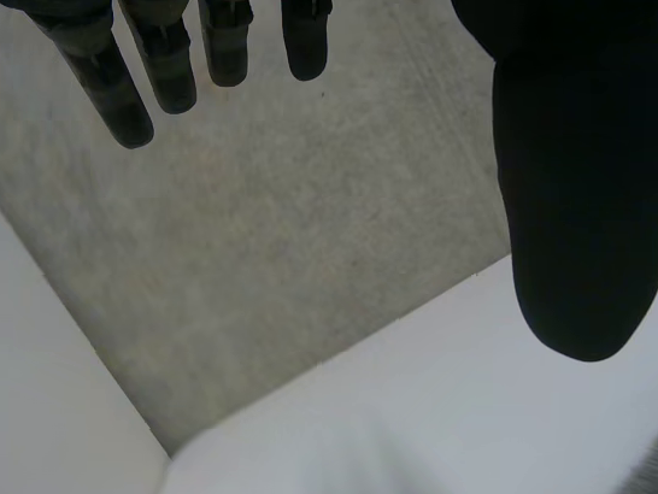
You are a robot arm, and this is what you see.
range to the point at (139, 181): 608 millimeters
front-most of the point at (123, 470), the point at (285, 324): the point at (123, 470)
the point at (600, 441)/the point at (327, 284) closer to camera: the point at (600, 441)
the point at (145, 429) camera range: 620 millimeters
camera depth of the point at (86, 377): 559 millimeters
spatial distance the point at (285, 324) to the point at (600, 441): 408 millimeters
